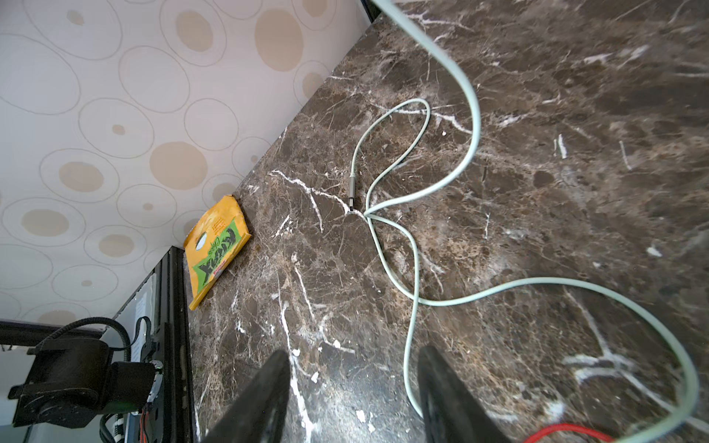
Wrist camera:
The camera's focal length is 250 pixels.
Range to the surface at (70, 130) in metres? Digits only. 0.437
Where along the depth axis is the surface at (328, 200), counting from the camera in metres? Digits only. 0.376
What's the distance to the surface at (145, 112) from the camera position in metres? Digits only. 0.477
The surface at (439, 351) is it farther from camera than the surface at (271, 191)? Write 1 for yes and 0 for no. 0
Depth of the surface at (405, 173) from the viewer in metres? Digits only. 0.317
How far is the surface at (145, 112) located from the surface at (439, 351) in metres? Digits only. 0.619
